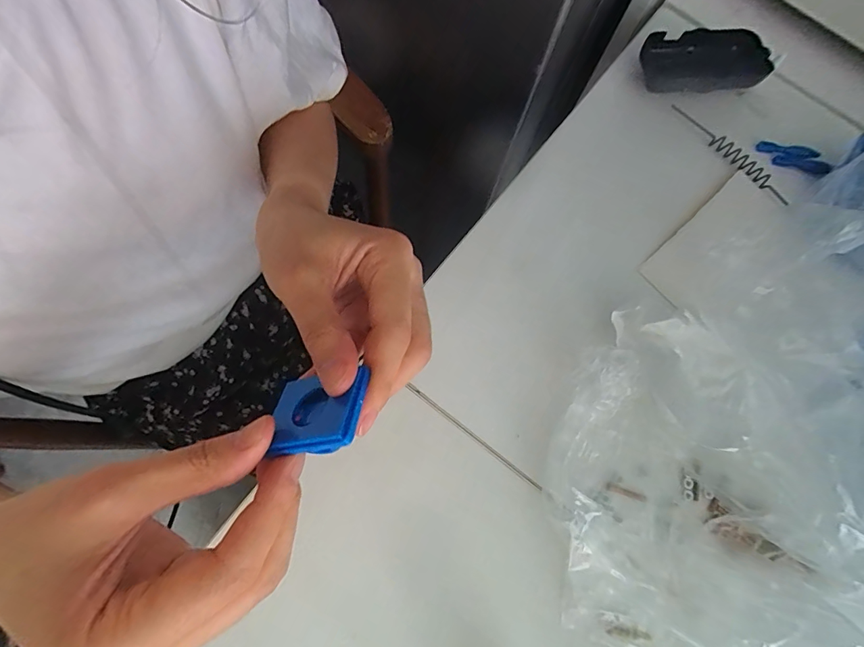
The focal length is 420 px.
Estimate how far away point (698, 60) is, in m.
0.344
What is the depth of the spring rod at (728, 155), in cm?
34.8
